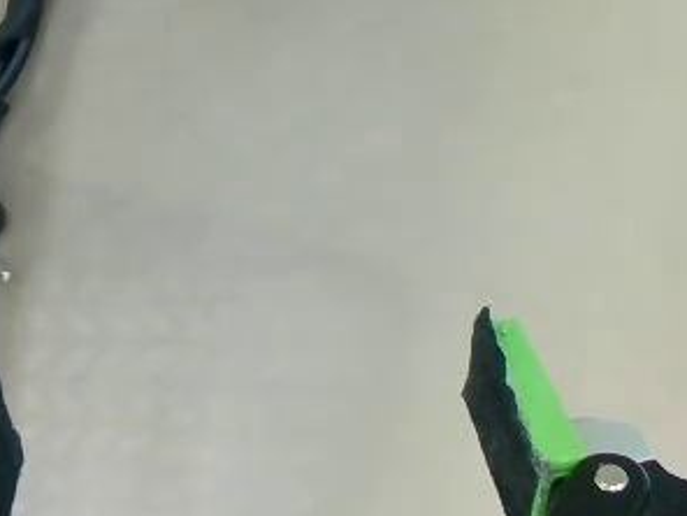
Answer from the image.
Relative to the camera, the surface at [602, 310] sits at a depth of 31.8 cm.
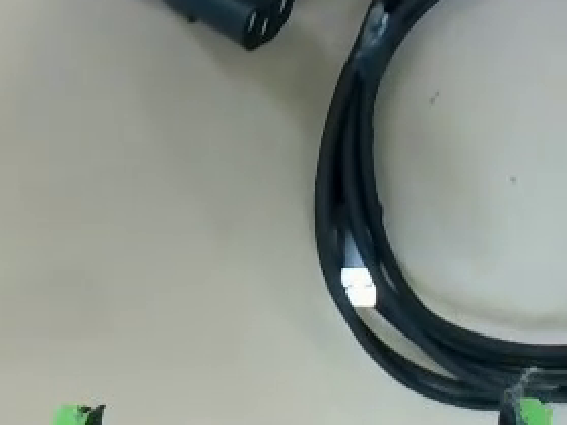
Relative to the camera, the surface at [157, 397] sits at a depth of 25.8 cm.
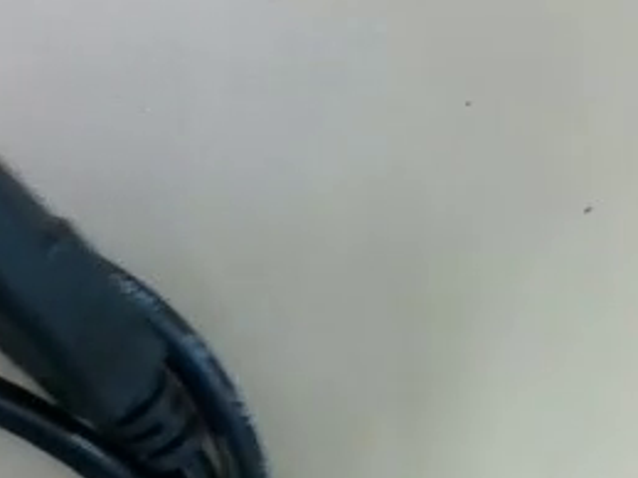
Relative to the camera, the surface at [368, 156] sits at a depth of 13.7 cm.
